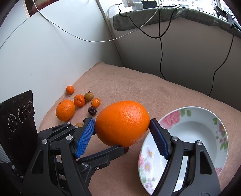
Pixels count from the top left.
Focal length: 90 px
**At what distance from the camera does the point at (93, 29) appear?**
34.0 centimetres.

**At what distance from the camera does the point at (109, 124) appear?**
10.0 centimetres.

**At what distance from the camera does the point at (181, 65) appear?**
28.9 centimetres.

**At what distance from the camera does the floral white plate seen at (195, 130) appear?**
12.7 centimetres.

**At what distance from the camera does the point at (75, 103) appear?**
27.2 centimetres.

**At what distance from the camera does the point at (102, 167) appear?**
7.4 centimetres.

